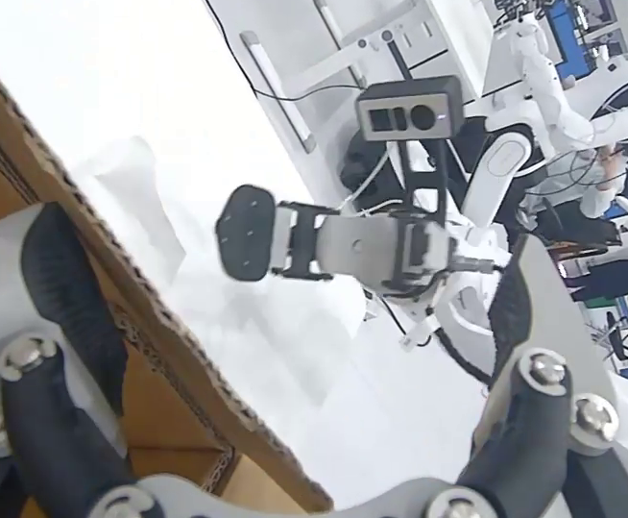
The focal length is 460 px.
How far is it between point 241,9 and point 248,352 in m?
1.605

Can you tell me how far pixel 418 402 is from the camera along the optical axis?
2.046 m

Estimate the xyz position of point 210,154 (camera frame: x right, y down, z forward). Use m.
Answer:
(-0.110, -0.112, 0.481)

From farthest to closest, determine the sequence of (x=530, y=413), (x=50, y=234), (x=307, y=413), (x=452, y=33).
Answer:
1. (x=452, y=33)
2. (x=307, y=413)
3. (x=50, y=234)
4. (x=530, y=413)

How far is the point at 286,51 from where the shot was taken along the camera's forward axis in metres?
1.841

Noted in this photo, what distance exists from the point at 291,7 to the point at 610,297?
4.439 metres

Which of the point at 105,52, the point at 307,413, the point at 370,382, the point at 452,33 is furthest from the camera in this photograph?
the point at 370,382

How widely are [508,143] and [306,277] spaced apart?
165.8 centimetres

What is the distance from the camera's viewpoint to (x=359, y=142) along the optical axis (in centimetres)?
185.4

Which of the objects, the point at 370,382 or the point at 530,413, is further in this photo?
the point at 370,382

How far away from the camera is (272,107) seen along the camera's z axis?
165.1 cm

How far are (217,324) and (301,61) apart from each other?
1.736 m

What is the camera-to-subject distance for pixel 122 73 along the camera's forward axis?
1.332ft

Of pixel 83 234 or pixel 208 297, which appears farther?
pixel 208 297

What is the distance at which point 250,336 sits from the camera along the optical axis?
1.580 feet

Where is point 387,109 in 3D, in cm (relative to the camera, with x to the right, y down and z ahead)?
(4.9, -9.9, 29.7)

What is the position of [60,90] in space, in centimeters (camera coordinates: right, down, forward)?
(-20.8, -13.8, 35.3)

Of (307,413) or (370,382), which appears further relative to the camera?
(370,382)

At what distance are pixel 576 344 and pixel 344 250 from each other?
20.2 centimetres

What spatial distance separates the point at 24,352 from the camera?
0.256ft

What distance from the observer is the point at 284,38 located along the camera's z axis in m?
1.855

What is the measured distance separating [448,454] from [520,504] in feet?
7.602

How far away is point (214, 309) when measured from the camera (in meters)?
0.448
